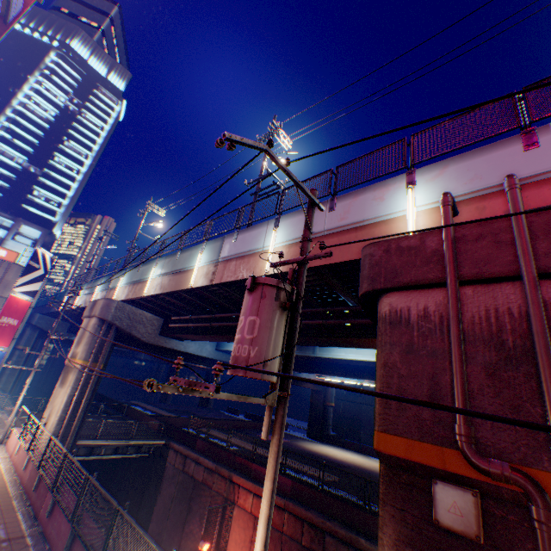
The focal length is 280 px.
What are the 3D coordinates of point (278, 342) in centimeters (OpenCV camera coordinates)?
(5, 107, 443)

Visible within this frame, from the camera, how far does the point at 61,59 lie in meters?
53.7

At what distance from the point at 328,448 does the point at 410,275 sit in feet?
110

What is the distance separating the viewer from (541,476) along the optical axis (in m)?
3.76

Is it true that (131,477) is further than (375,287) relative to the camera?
Yes

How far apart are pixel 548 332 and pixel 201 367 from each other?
5596 cm

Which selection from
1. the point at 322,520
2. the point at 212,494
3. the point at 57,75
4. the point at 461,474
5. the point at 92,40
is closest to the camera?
the point at 461,474

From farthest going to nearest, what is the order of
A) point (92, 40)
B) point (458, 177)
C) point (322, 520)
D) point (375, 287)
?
1. point (92, 40)
2. point (322, 520)
3. point (458, 177)
4. point (375, 287)

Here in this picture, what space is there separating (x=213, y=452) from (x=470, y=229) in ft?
69.5

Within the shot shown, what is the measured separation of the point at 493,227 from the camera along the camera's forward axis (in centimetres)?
526

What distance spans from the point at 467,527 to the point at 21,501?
48.3 feet

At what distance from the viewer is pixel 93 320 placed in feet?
61.9

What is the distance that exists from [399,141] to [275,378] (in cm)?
804

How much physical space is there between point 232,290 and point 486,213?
990cm

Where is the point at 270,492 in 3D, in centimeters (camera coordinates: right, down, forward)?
(-7, 341, 432)

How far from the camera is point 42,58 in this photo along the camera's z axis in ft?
168

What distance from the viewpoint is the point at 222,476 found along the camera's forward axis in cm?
1806

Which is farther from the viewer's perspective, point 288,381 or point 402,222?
point 402,222

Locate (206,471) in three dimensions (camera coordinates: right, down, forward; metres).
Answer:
(-4.80, 13.57, 19.09)

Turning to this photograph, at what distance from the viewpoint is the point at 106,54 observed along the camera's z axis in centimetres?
6031

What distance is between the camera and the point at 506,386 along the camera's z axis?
4.33 meters

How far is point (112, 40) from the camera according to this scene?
2810 inches

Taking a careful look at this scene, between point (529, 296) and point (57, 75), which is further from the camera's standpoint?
point (57, 75)
